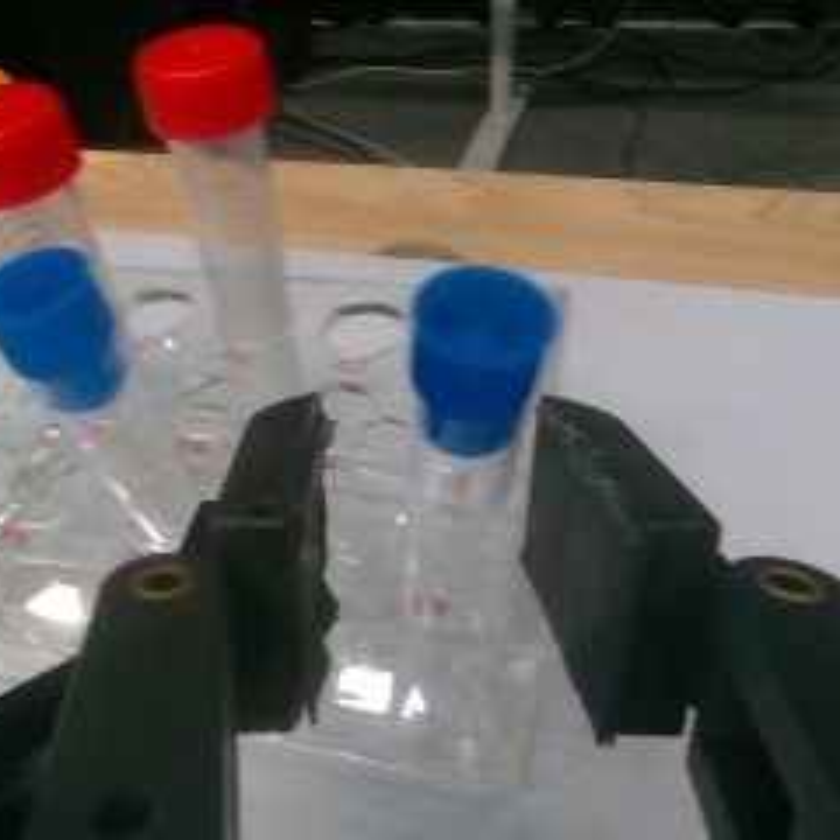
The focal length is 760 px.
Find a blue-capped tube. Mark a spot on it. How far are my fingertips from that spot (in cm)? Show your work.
Where the fingertips would meet: pixel (412, 463), depth ≈ 11.2 cm
Blue-capped tube: pixel (484, 320), depth ≈ 8.0 cm
Ahead = object depth - fingertip depth = 8.0 - 11.2 = -3.2 cm
Right of the fingertips ≈ 0.5 cm
Down from the fingertips ≈ -1.7 cm
Distance = √(ahead² + right² + down²) = √((-3.2)² + 0.5² + (-1.7)²) = 3.7 cm
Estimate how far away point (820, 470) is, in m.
0.204
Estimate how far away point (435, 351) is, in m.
0.082
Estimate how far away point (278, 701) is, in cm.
8.1
